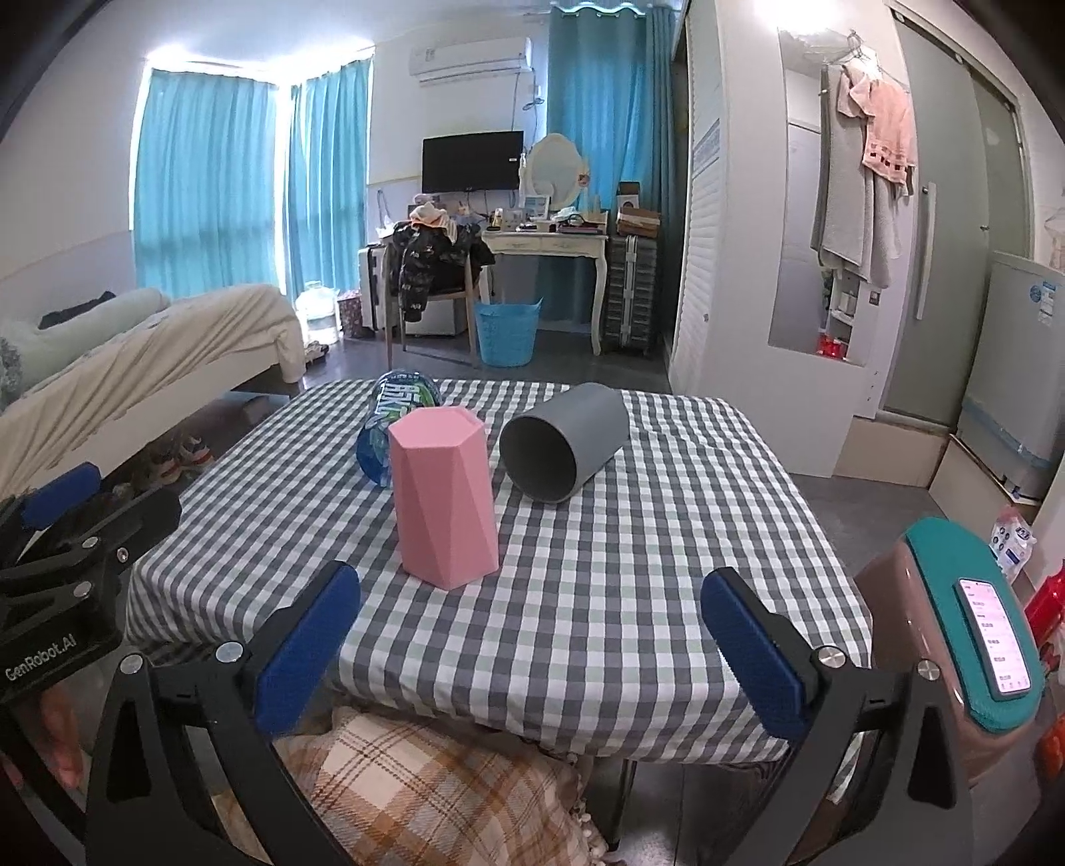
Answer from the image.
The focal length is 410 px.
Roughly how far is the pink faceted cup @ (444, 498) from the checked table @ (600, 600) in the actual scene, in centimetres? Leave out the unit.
10.9
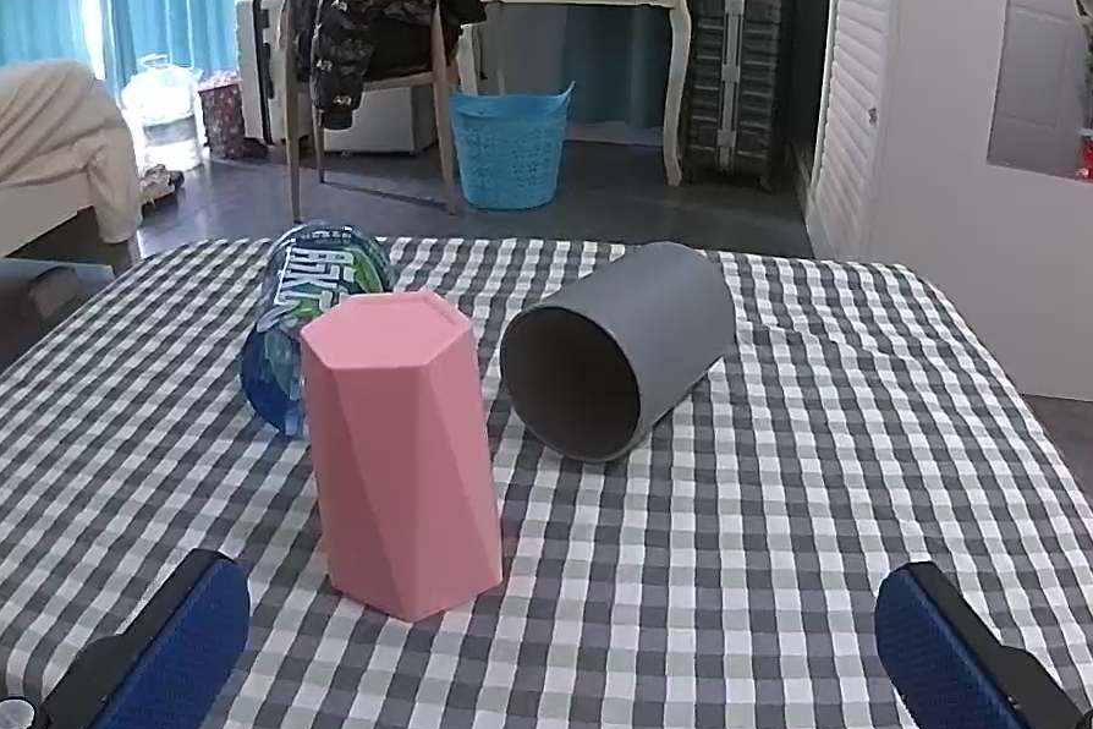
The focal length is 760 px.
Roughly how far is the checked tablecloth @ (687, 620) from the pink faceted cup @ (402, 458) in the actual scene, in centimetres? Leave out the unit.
11.0
